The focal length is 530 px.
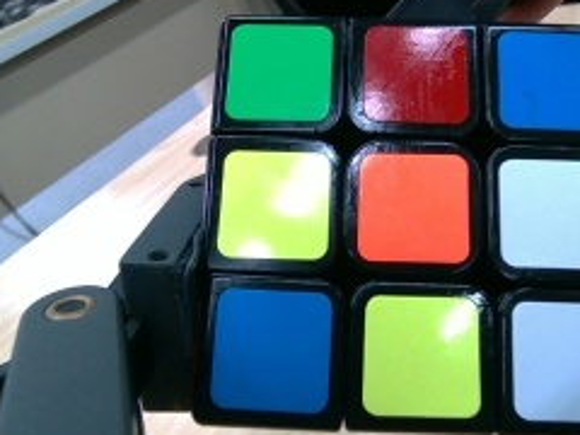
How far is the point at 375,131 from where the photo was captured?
0.259 feet

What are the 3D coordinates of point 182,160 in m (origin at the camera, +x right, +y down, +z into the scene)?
(-0.102, -0.055, 0.514)

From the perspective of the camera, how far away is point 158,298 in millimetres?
76

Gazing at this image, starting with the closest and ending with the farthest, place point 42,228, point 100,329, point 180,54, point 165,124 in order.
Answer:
point 100,329 < point 42,228 < point 180,54 < point 165,124

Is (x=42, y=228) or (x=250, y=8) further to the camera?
(x=250, y=8)

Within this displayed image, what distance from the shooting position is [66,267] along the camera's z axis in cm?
43.8

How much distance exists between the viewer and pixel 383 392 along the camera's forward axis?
0.071 m

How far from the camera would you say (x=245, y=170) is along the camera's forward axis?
8.1 cm

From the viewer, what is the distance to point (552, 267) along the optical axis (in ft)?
0.234

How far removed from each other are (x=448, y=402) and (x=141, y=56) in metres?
1.764

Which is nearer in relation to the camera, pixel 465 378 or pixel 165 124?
pixel 465 378

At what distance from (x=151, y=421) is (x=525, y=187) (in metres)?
0.246

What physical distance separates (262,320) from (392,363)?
19 millimetres

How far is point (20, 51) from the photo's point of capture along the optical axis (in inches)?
57.50

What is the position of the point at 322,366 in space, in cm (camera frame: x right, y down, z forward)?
(0.5, 2.0, 7.3)

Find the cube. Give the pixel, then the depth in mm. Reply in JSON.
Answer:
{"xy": [419, 223], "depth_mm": 76}

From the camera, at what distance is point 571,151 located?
75 millimetres

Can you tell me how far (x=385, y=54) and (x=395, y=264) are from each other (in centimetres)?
3.3
